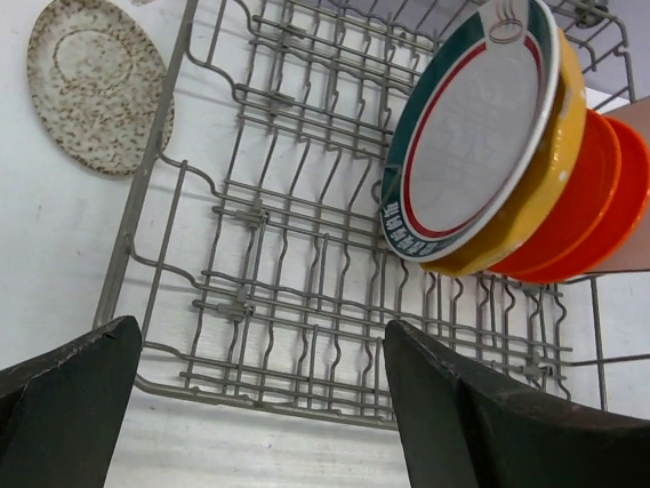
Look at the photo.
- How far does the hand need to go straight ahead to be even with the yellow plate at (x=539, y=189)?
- 12.9cm
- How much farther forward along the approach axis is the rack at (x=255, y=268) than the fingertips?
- 16.3cm
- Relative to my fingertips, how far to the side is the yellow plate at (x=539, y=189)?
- 16.2cm right
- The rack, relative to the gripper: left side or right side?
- Left
